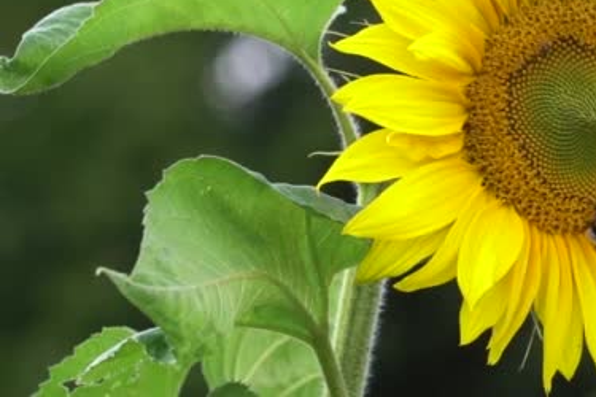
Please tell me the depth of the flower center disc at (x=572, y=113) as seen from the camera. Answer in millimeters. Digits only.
1291
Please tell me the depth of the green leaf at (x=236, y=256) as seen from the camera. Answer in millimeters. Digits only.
1148
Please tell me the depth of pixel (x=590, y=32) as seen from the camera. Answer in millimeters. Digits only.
1292
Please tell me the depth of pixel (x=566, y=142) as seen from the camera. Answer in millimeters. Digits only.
1291
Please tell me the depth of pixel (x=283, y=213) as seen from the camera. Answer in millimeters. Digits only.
1157
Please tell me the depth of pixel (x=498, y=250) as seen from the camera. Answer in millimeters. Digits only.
1197
